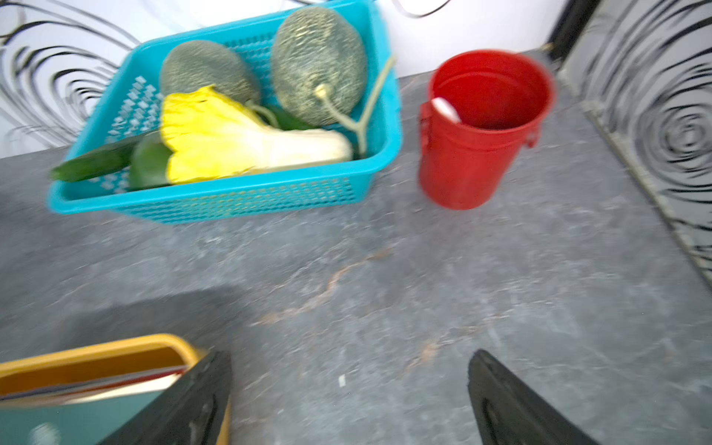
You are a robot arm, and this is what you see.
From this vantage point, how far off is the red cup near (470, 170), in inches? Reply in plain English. The estimated depth of the red cup near (470, 170) from the camera is 9.2 inches.
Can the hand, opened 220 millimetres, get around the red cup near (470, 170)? yes
